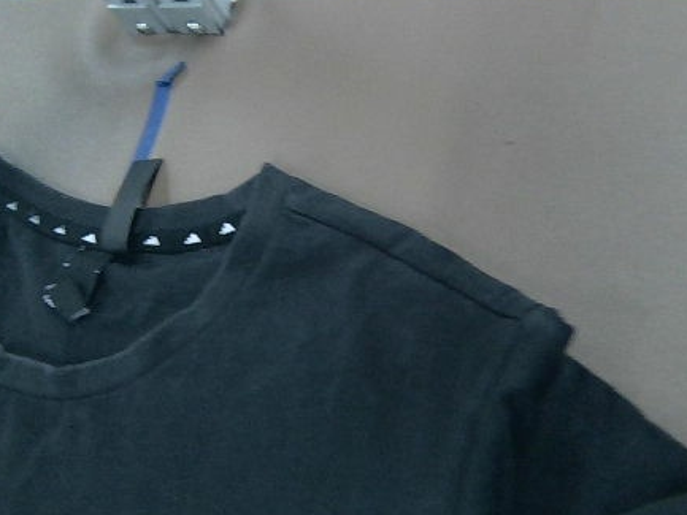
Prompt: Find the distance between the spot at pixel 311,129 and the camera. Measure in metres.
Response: The spot at pixel 311,129 sits about 0.351 metres away.

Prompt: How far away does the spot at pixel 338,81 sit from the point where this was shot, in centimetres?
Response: Around 35.6 centimetres.

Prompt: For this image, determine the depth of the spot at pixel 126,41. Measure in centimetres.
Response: 41.7 centimetres or so.

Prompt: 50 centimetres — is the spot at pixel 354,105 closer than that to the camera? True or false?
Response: True.

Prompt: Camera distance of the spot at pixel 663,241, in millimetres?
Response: It's about 276 millimetres away.

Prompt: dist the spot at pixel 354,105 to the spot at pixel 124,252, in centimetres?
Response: The distance is about 13.0 centimetres.

